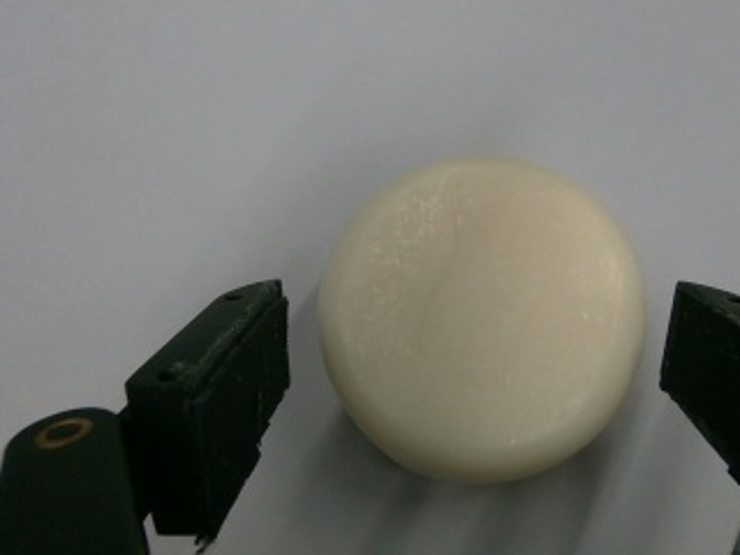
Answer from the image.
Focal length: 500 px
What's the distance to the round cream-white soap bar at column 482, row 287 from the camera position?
9.6cm, roughly.
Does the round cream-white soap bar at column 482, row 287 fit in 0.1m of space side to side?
Yes
